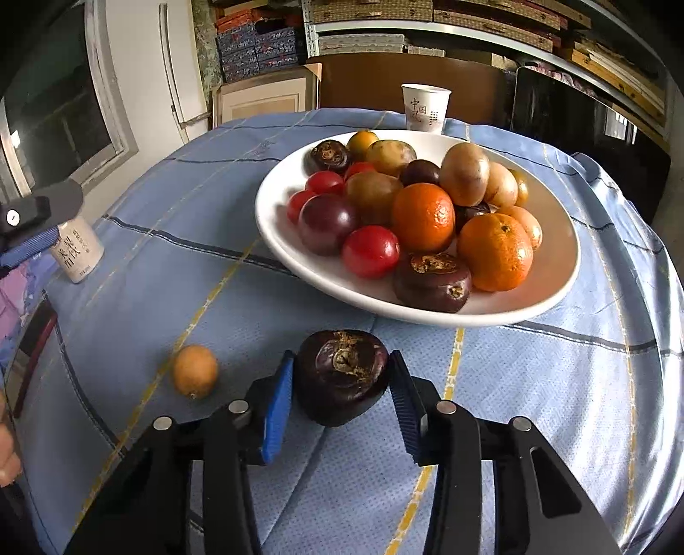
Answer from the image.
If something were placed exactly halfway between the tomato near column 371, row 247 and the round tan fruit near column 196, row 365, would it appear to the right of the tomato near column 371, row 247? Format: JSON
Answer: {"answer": "no"}
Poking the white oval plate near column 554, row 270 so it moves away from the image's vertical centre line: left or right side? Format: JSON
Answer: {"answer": "left"}
